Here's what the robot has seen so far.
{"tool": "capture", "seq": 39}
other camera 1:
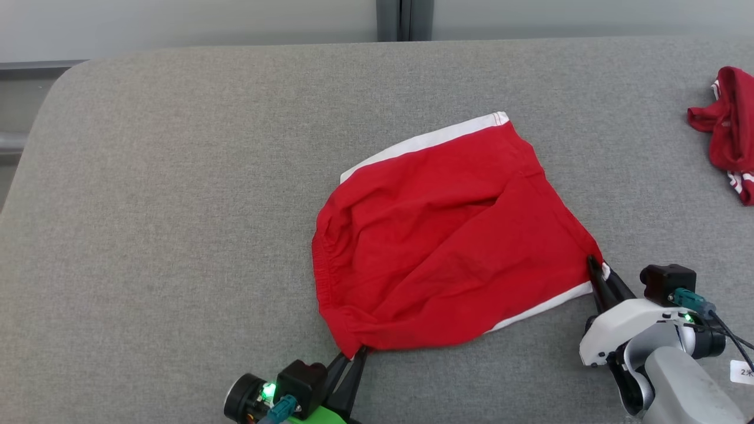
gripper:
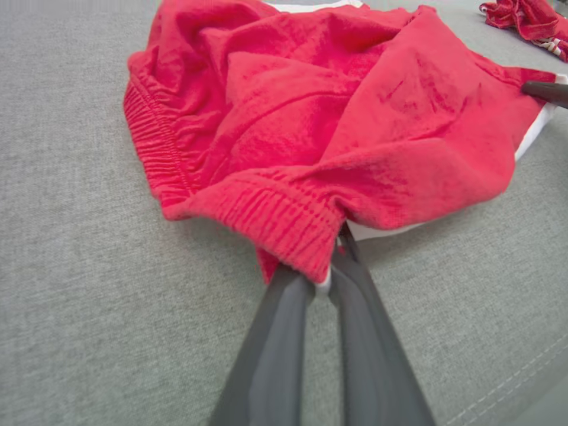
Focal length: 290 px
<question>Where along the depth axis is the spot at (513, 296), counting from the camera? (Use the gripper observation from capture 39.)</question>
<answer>14.0 cm</answer>
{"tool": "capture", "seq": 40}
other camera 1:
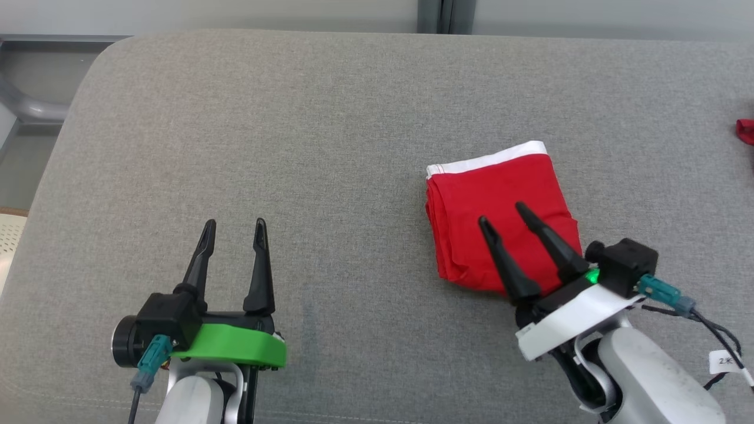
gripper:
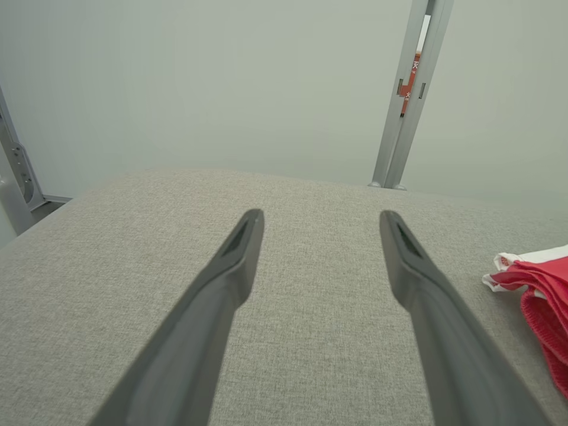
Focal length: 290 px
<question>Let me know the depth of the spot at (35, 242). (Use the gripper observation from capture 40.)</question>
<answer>31.5 cm</answer>
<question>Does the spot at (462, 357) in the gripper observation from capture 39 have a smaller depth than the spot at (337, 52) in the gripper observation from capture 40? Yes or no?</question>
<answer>Yes</answer>
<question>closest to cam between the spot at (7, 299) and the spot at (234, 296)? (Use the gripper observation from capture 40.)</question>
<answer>The spot at (234, 296)</answer>
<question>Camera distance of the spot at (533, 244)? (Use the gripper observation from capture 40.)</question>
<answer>32.5 cm</answer>
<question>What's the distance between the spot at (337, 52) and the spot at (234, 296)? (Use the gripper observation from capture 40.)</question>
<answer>65.3 cm</answer>
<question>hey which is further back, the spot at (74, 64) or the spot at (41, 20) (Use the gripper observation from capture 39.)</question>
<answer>The spot at (41, 20)</answer>
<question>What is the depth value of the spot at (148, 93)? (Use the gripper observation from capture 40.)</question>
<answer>70.6 cm</answer>
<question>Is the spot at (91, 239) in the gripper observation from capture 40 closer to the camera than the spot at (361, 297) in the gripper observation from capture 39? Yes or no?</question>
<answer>No</answer>
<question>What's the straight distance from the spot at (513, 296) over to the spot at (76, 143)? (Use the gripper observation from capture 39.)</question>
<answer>24.1 cm</answer>
